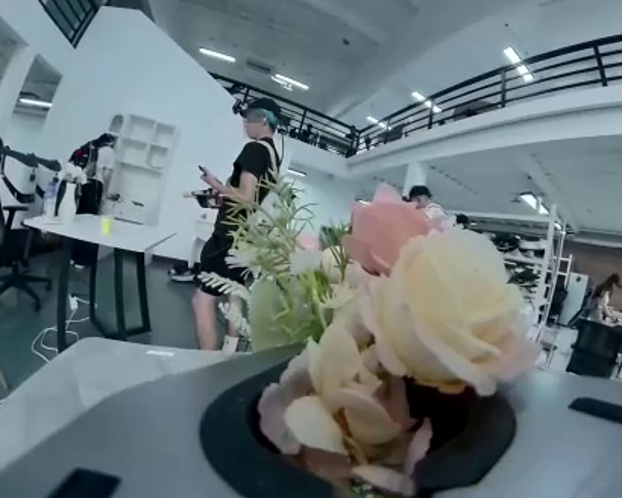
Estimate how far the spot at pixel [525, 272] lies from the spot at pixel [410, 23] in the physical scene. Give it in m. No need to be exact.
5.8 meters.
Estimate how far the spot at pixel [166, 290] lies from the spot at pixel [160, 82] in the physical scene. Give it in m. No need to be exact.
2.8 meters.
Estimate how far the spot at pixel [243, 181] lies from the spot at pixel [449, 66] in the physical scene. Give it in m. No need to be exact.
5.5 meters.
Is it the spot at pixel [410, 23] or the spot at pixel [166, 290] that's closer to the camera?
The spot at pixel [166, 290].
